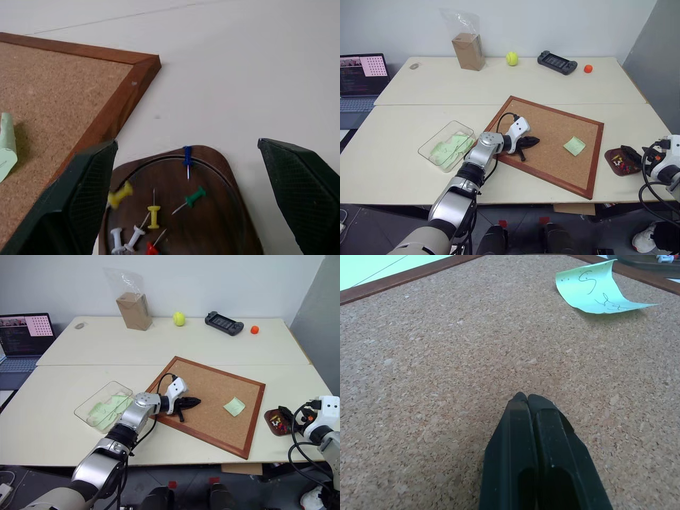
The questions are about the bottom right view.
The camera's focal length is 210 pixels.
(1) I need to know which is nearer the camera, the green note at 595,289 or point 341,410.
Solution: point 341,410
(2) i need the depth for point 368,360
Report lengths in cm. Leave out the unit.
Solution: 12.3
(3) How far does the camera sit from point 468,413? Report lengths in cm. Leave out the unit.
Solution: 10.3
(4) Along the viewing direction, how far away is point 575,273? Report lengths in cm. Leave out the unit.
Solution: 17.8
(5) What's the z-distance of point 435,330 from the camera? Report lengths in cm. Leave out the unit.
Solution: 14.1
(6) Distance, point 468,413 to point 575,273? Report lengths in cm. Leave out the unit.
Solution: 15.4
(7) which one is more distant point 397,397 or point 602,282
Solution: point 602,282
